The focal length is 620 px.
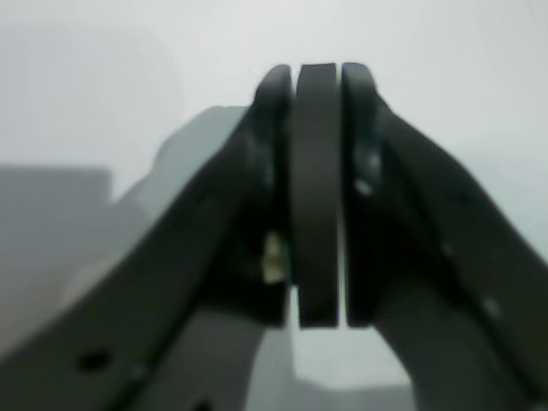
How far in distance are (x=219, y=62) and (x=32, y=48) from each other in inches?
1.70

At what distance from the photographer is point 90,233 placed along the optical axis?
0.528 feet

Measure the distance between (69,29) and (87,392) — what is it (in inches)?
4.53

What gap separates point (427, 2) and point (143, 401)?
5.20 inches

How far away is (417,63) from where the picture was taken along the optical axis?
160 mm

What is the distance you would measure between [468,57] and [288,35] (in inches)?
1.97

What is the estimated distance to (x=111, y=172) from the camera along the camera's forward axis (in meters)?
0.16

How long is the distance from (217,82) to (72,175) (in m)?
0.04

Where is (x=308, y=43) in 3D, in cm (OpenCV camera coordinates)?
(0.9, -4.2, 15.7)

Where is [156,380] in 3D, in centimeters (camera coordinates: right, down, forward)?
(-1.1, 1.6, 6.3)

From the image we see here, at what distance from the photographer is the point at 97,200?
16.0 centimetres

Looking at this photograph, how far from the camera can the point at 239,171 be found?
9.1 cm

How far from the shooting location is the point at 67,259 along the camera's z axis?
16.2 cm

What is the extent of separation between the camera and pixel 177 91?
0.16m

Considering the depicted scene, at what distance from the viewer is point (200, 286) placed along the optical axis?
0.07 meters

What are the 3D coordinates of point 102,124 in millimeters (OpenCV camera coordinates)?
(-41, -20, 157)

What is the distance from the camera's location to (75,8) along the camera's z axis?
0.15 metres
